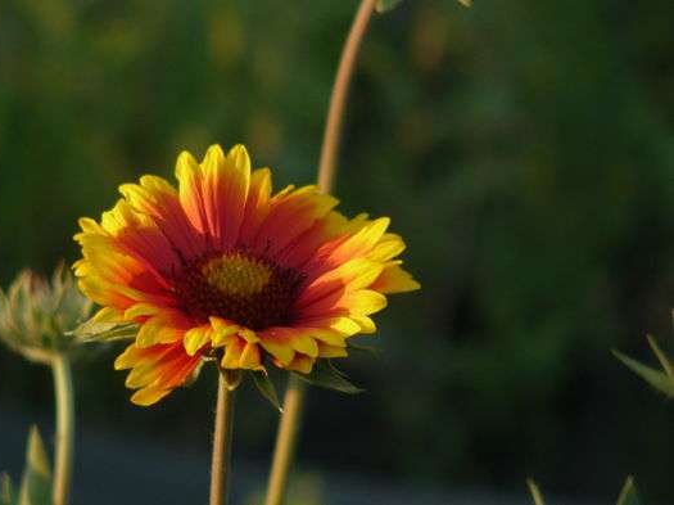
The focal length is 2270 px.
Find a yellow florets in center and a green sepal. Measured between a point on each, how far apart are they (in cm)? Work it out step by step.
Yellow florets in center: at (238, 288), depth ~ 48.1 cm
Green sepal: at (104, 332), depth ~ 46.6 cm
Difference in the image plane ~ 2.9 cm
Depth difference = 48.1 - 46.6 = 1.5 cm
Straight-line distance = sqrt(difference in the image plane**2 + depth difference**2) = sqrt(2.9**2 + 1.5**2) = 3.3 cm
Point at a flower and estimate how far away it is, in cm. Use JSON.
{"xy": [233, 271], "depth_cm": 48.8}
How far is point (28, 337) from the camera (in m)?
0.531
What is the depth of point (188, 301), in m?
0.482
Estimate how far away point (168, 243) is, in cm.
49.7
